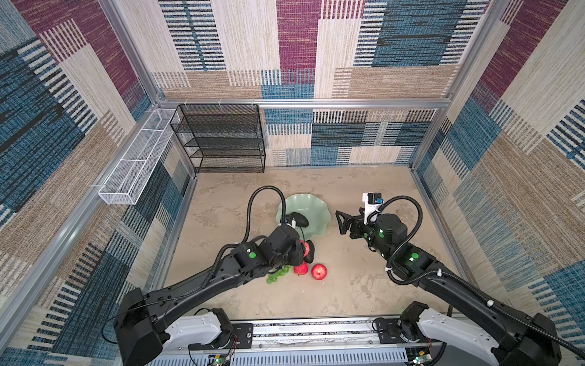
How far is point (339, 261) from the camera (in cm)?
91.3
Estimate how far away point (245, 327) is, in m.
0.762
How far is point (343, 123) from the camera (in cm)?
108.1
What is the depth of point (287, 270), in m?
0.873
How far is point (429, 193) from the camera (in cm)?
115.6
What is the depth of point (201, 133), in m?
1.108
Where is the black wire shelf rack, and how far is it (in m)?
(218, 138), 1.130 m
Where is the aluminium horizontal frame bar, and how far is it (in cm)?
(345, 102), 96.8 cm
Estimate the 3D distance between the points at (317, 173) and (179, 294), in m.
0.886
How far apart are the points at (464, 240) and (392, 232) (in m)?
0.579
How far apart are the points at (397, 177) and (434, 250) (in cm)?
40.7
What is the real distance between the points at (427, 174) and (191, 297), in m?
1.164
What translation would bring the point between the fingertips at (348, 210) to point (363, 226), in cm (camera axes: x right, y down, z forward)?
2.0, 3.9, -9.7
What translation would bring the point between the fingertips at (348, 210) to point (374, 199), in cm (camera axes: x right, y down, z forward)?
4.5, -4.1, -12.7
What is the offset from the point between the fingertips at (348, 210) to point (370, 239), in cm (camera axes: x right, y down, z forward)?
3.4, 6.9, -12.7
